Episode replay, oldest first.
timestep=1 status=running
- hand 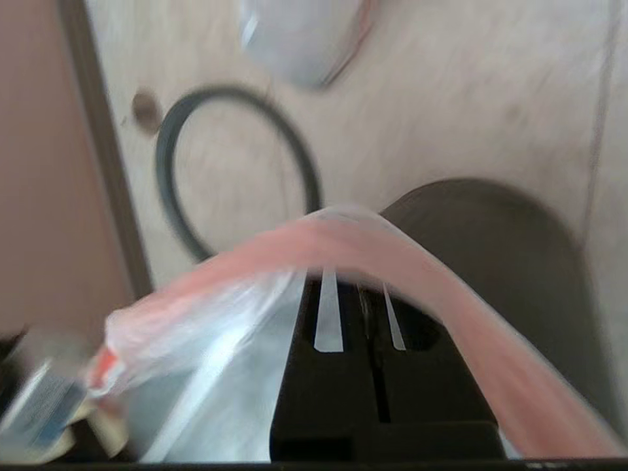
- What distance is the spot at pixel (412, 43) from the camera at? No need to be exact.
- The spot at pixel (412, 43) sits about 360 mm away.
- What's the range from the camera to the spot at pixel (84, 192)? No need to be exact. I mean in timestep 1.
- It's 627 mm away.
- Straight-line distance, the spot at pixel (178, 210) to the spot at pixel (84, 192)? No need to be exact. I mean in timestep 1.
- Best guess: 145 mm.
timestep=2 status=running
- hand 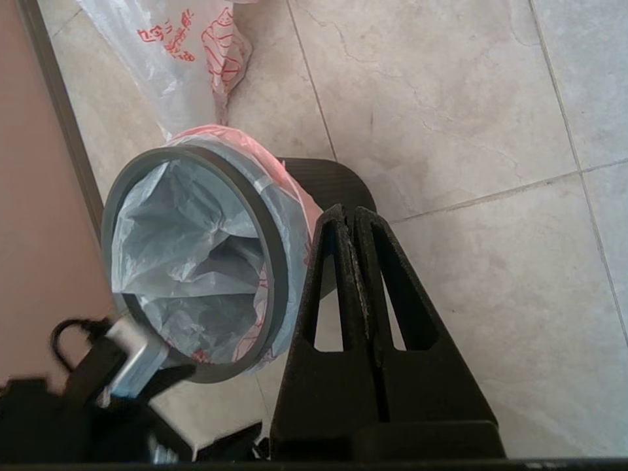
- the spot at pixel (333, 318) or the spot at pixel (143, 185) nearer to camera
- The spot at pixel (143, 185) is nearer the lens.
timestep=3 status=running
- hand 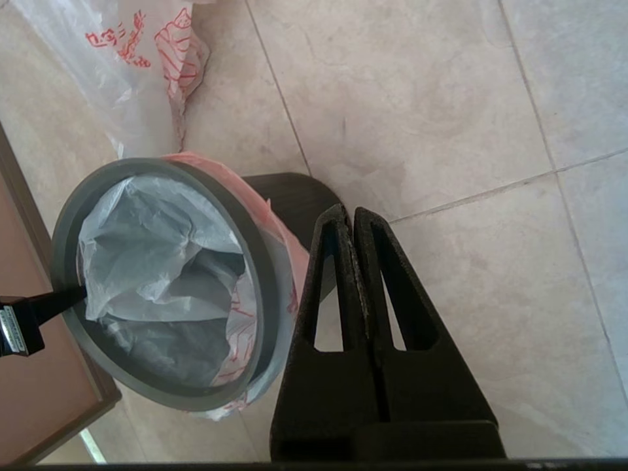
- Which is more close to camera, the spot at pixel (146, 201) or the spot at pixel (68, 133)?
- The spot at pixel (146, 201), by the look of it.
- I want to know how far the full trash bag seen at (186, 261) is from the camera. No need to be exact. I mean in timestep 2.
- Maybe 537 mm.
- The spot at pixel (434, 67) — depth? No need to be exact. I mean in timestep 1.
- 357 mm or so.
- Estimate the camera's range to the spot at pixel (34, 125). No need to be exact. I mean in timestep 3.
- Approximately 843 mm.
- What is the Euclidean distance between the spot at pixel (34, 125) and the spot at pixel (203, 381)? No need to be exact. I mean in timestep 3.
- Straight line: 695 mm.
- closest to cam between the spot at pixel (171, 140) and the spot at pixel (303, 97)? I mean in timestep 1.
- It looks like the spot at pixel (303, 97) is nearer.
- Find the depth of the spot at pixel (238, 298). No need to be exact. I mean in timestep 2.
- 580 mm.
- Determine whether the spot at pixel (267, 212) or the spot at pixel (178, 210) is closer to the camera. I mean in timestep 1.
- The spot at pixel (267, 212) is the nearer one.
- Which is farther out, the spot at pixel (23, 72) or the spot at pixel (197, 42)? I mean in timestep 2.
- The spot at pixel (23, 72).
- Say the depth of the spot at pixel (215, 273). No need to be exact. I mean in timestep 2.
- Looks like 563 mm.
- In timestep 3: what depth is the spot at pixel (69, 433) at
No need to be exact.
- 810 mm.
